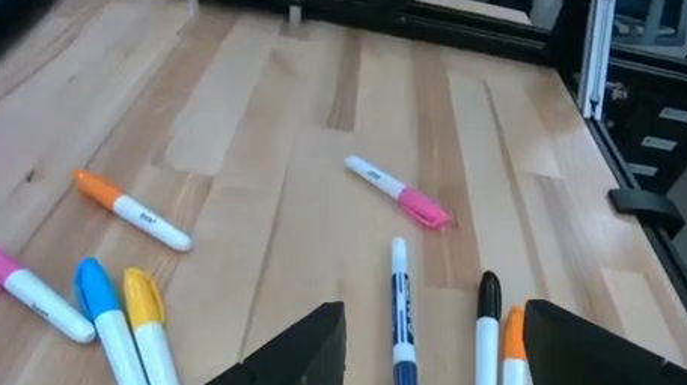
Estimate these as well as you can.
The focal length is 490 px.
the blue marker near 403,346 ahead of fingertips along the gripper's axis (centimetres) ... 11.5
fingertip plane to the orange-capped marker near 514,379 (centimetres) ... 10.8
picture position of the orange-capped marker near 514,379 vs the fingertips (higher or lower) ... lower
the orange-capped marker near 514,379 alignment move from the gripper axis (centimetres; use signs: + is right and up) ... (4.9, -9.3)
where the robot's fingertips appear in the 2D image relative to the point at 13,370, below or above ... above
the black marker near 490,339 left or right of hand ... right
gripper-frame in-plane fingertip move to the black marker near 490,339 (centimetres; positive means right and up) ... (4.0, -8.2)
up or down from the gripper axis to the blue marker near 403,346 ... down
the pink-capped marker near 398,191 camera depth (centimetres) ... 33.5
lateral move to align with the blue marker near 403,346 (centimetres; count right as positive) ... -0.7
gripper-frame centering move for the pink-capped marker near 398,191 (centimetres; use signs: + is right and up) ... (-0.9, -2.8)
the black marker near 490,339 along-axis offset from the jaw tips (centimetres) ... 12.8
